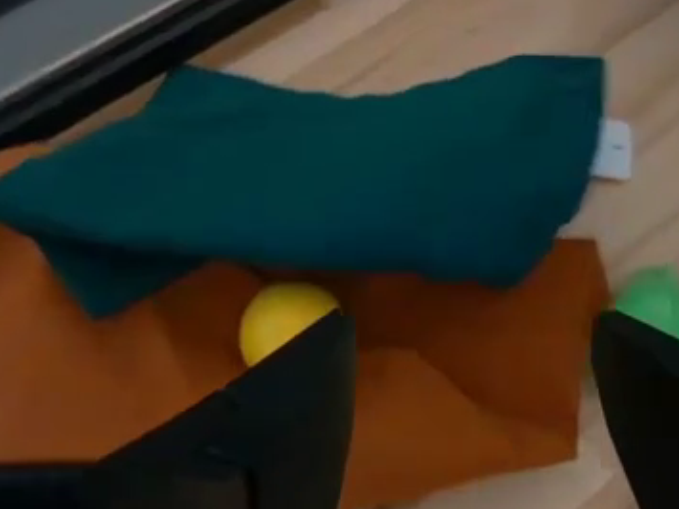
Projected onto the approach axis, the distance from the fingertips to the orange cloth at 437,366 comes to 14.0cm.
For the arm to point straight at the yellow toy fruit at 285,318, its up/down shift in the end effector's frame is 5.8cm down.
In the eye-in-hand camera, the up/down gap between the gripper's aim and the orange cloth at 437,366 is 9.1cm down.
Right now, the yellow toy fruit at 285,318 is 14.9cm from the gripper tips.
